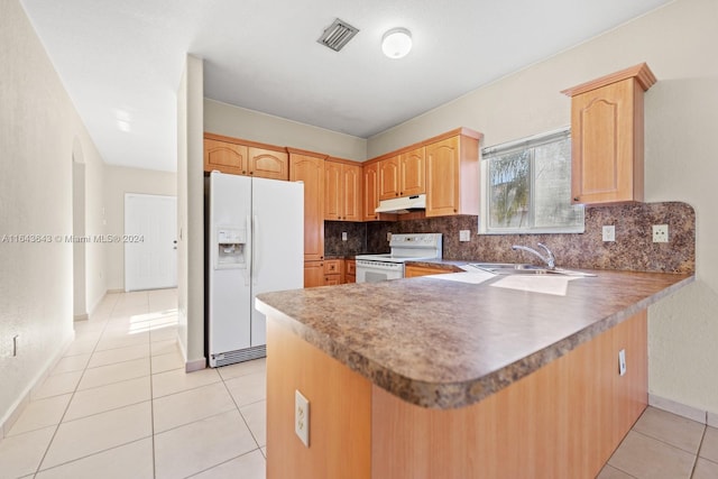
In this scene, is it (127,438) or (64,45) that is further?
(64,45)

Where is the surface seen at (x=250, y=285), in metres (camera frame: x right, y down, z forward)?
(-0.99, 0.42, 2.87)

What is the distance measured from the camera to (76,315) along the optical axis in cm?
402

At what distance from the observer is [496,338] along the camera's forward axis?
0.63 metres

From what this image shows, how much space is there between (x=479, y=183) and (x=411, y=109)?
4.08 ft

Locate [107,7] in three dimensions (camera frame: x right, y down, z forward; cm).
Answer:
(-166, -153, 206)

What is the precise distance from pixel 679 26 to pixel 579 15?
1.91ft

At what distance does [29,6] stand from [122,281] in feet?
17.6

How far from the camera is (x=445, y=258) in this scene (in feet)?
11.7

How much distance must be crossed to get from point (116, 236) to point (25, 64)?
4806mm

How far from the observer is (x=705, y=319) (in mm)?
1892

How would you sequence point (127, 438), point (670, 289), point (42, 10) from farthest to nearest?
point (42, 10), point (127, 438), point (670, 289)

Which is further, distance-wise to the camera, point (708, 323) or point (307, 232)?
point (307, 232)

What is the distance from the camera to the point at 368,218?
4297 millimetres

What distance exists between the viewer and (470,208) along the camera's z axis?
316 cm

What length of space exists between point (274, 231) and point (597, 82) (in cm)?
274

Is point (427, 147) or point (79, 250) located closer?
point (427, 147)

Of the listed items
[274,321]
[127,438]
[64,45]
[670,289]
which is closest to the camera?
[274,321]

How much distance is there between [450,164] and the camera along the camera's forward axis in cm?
316

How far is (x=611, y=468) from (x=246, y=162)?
3.67m

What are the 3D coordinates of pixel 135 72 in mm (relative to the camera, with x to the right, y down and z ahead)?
(-2040, -1523, 2854)

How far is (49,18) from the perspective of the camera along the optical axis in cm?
217

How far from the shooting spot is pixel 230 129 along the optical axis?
11.8 ft
